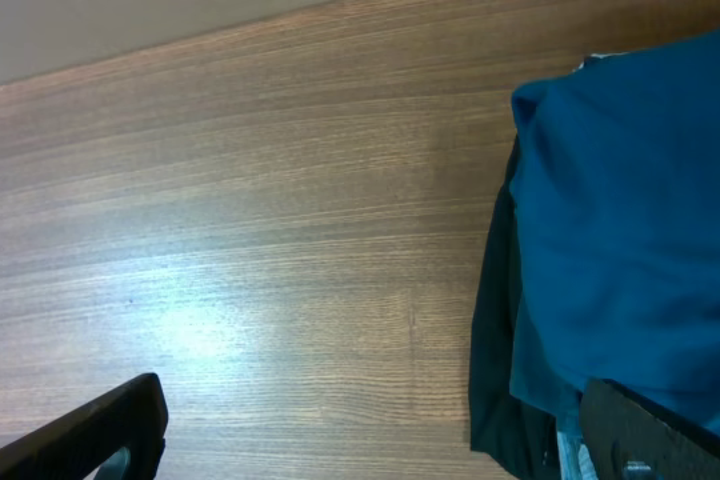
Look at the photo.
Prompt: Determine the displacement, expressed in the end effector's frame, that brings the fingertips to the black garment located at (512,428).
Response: Right by 8.7 centimetres, down by 16.6 centimetres, forward by 14.0 centimetres

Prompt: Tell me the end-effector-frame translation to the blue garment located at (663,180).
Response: Right by 13.1 centimetres, up by 1.2 centimetres, forward by 12.4 centimetres

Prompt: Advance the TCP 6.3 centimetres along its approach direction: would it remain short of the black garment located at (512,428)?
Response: Yes

